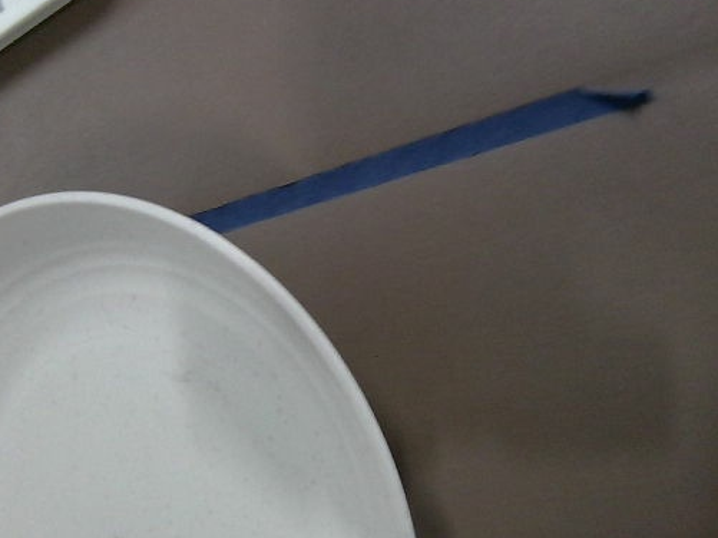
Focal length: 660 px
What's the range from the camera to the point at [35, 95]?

Around 268 millimetres.

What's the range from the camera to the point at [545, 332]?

Around 193 millimetres.

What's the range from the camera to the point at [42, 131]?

Around 268 millimetres.

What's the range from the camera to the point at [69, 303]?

Around 212 millimetres.

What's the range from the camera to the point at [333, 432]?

Around 181 millimetres.

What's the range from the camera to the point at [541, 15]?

Around 185 millimetres.

